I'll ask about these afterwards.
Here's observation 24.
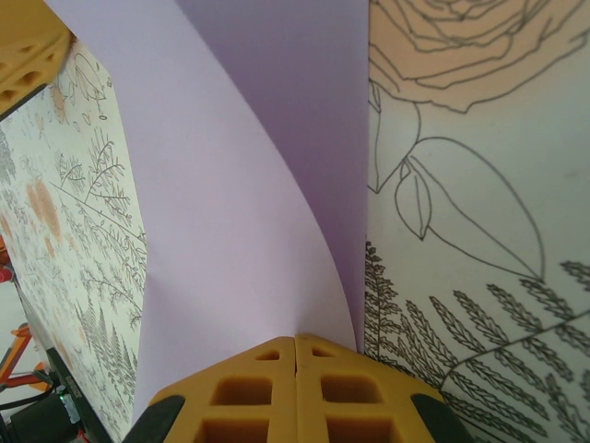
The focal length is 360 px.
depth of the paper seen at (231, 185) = 9.1 centimeters
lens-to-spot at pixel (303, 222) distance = 7.7 centimeters
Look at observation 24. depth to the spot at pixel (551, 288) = 4.9 centimeters
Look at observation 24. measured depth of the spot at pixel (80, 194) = 19.0 centimeters
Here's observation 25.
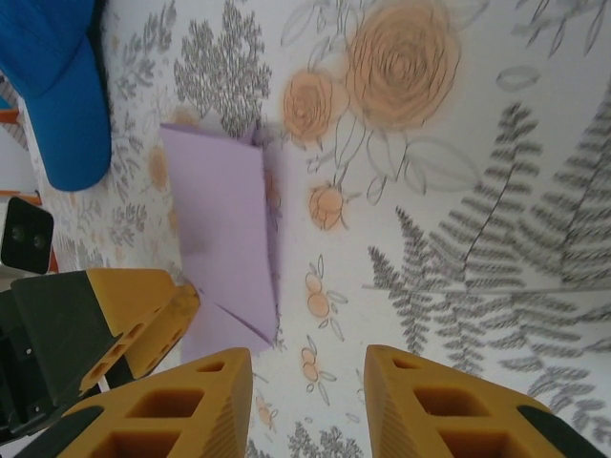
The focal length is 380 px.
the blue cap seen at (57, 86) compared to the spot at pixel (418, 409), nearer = The spot at pixel (418, 409)
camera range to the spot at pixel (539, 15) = 8.8 centimeters
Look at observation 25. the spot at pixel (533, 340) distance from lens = 10.3 centimeters
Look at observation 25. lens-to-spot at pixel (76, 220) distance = 44.4 centimeters
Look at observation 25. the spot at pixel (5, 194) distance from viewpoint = 60.4 centimeters
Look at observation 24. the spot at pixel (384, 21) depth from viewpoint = 5.4 centimeters
